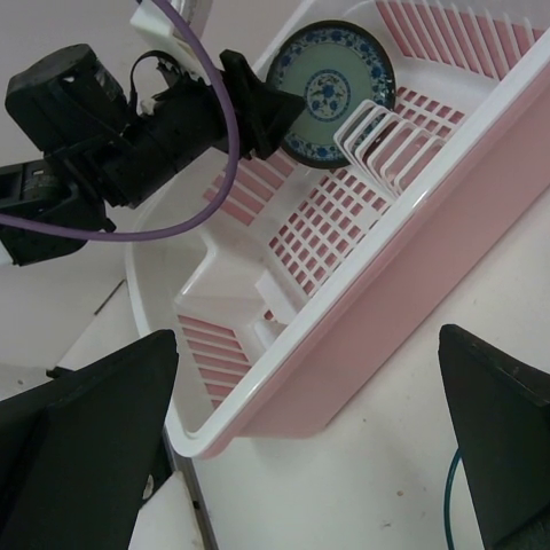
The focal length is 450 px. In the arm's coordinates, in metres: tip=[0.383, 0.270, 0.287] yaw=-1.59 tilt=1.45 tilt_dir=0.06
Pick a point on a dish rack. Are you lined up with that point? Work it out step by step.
Dish rack: at (291, 295)
Spot straight below the gripper: (520, 455)
Gap right in the picture ≈ -0.194 m
Gap up in the picture ≈ 0.185 m
Picture right, in the arm's axes = (cos(yaw), sin(yaw)) = (cos(-1.59), sin(-1.59)) = (-0.019, -1.000)
Picture up, in the arm's axes = (-sin(yaw), cos(yaw)) = (1.000, -0.019)
Move = gap right × picture right + gap up × picture up = -0.194 × (-0.019, -1.000) + 0.185 × (1.000, -0.019) = (0.189, 0.190) m
Target = tip + move = (0.383, 0.270) + (0.189, 0.190) = (0.572, 0.460) m
Length of the move = √(0.189² + 0.190²) = 0.268 m
Lined up (within 0.02 m)? 0.268 ≥ 0.02, so no
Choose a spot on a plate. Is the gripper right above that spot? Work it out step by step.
Plate: at (332, 63)
Spot straight below the gripper: (520, 455)
Gap right in the picture ≈ -0.069 m
Gap up in the picture ≈ 0.381 m
Picture right, in the arm's axes = (cos(yaw), sin(yaw)) = (cos(-1.59), sin(-1.59)) = (-0.019, -1.000)
Picture up, in the arm's axes = (-sin(yaw), cos(yaw)) = (1.000, -0.019)
Move = gap right × picture right + gap up × picture up = -0.069 × (-0.019, -1.000) + 0.381 × (1.000, -0.019) = (0.382, 0.062) m
Target = tip + move = (0.383, 0.270) + (0.382, 0.062) = (0.765, 0.332) m
Length of the move = √(0.382² + 0.062²) = 0.387 m
Lined up (within 0.02 m)? 0.387 ≥ 0.02, so no
